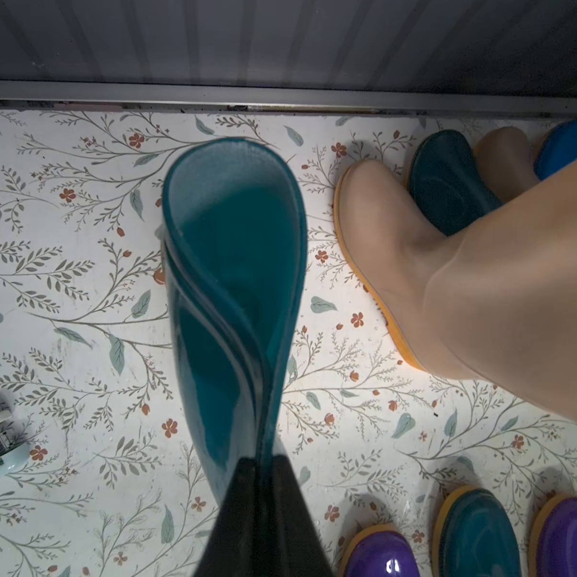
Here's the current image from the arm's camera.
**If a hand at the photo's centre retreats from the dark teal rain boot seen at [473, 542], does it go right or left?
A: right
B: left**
B

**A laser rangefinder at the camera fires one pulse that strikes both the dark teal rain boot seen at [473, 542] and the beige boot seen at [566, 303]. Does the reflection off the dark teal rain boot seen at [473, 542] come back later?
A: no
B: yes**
B

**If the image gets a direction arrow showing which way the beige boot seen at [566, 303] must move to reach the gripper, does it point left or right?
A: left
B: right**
A

